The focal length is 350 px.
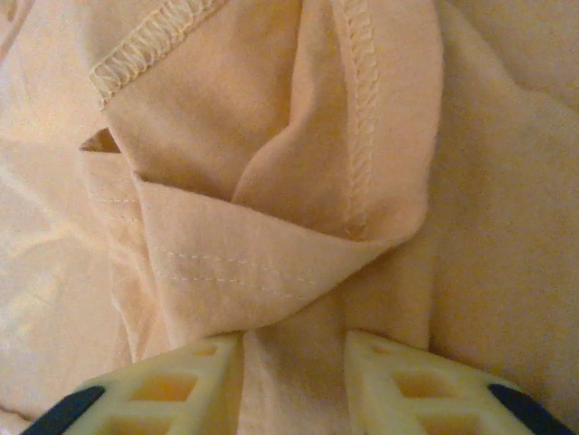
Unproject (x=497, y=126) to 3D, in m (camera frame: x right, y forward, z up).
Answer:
(0.042, 0.072, 0.018)

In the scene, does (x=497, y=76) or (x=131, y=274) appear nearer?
(x=497, y=76)

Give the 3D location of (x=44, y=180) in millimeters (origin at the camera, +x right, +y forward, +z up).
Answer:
(-139, 196, 19)

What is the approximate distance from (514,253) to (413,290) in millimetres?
26

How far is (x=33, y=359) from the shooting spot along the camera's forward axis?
9.14 inches

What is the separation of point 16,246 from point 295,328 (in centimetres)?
22.5

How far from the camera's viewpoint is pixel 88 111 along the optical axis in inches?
6.35

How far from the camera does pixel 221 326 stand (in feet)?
0.324

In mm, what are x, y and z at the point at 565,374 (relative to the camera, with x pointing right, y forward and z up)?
(53, 69, -31)

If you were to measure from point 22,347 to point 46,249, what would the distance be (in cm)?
9.4

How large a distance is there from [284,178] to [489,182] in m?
0.049

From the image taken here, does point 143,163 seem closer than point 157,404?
No

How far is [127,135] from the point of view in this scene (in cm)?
10.1

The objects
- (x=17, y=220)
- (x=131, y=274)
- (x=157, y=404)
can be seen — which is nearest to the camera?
(x=157, y=404)

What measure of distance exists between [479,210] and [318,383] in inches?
2.43

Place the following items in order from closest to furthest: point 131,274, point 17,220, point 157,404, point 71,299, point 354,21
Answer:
point 157,404 < point 354,21 < point 131,274 < point 71,299 < point 17,220

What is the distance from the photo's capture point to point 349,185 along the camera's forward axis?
0.094m

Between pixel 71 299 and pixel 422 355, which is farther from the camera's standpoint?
pixel 71 299

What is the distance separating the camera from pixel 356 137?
90 millimetres

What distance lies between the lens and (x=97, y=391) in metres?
0.066

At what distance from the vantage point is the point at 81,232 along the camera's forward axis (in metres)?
0.177

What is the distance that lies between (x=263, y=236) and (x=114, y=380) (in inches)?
1.79

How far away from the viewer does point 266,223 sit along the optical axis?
0.093 meters
